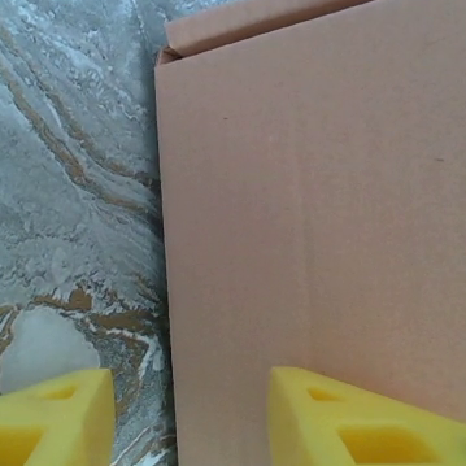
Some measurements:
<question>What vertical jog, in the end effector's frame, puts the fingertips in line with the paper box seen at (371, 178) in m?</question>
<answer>Approximately 0.040 m up.</answer>
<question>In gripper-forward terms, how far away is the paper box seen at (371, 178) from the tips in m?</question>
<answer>About 0.009 m, forward only.</answer>
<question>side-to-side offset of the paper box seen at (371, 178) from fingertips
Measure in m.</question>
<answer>From here, 0.030 m to the right.</answer>
